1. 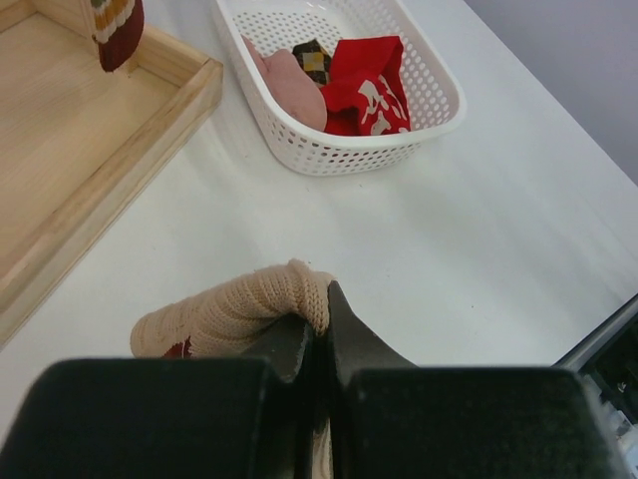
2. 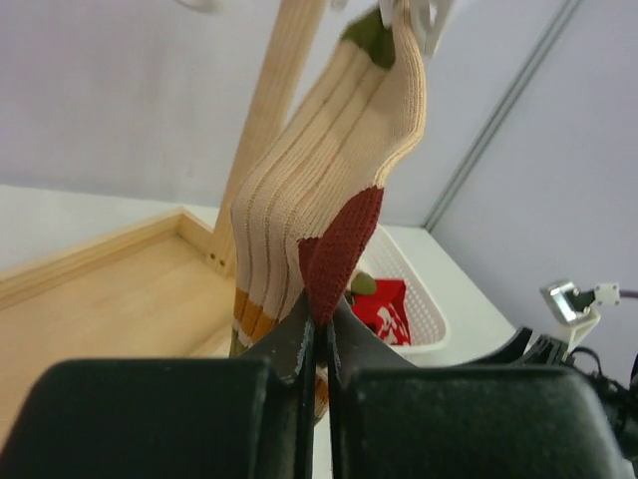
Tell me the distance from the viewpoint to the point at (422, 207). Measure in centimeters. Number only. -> 110.7
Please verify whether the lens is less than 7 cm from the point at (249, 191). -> no
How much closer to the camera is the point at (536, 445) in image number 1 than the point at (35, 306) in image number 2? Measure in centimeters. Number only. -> 44.0
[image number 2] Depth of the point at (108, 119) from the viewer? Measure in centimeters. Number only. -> 63.7
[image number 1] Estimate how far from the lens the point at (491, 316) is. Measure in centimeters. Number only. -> 41.2
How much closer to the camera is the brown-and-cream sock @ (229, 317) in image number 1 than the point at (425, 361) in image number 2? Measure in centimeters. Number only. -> 55.5
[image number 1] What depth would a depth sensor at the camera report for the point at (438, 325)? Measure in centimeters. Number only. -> 38.8
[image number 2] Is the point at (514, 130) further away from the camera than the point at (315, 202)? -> yes
